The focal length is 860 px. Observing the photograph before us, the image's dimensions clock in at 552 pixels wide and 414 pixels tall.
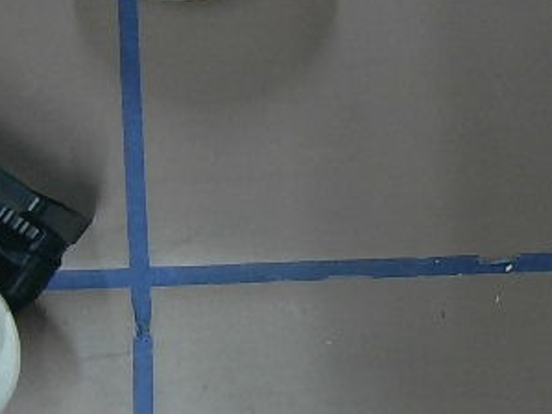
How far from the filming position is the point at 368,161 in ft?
1.48

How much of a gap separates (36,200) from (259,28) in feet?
0.50

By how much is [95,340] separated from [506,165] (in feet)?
0.77

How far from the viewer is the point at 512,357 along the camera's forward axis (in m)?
0.44

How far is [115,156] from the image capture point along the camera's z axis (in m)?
0.46

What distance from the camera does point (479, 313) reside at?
1.448 ft

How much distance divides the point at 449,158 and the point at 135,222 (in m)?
0.17

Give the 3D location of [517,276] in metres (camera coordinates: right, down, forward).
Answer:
(0.128, 0.036, 0.443)

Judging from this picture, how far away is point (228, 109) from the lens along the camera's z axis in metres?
0.46

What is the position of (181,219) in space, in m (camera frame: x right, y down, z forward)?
(-0.049, 0.007, 0.450)

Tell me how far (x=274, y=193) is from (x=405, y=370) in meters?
0.12

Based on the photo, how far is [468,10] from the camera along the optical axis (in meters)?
0.46

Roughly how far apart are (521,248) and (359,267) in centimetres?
8.7

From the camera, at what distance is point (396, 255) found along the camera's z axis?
1.463ft

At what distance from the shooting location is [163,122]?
1.498 feet

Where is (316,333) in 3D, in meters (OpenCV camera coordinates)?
(0.021, 0.066, 0.442)

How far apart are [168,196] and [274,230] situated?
0.188 ft

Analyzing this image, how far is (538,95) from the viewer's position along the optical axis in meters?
0.46
